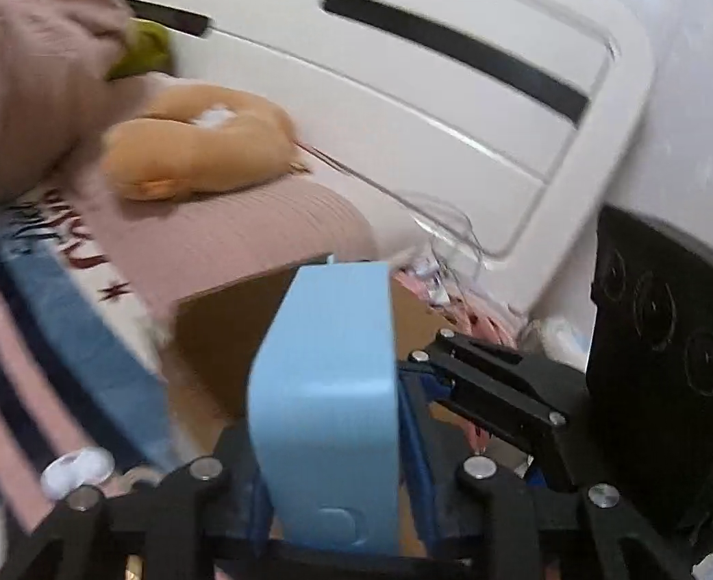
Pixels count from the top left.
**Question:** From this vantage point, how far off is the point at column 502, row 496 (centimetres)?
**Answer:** 7.1 centimetres from the camera.

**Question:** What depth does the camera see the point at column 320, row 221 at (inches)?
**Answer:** Approximately 20.5 inches.

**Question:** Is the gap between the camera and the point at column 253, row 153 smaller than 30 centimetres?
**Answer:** nope

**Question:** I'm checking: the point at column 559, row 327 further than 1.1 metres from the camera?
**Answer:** nope

